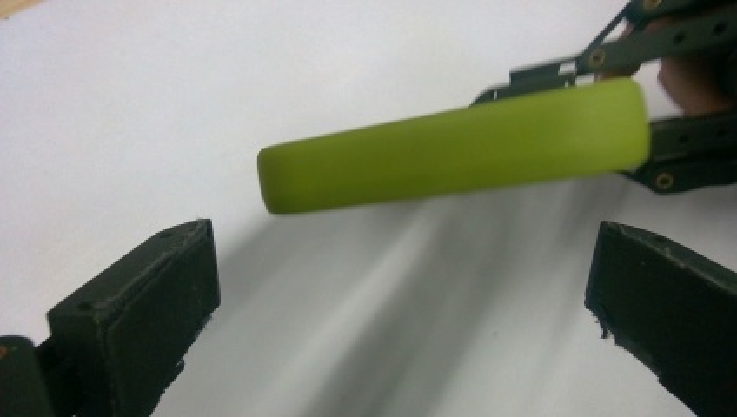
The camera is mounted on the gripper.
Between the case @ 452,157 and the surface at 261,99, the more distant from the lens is the surface at 261,99.
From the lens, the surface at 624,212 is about 21.6 centimetres away.
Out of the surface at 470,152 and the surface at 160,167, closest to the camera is the surface at 470,152.
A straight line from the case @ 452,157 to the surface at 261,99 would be 16.1 centimetres long.
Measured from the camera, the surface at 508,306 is 18.1 centimetres away.
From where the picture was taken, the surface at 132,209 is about 19.1 centimetres away.
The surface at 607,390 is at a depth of 16.6 centimetres.
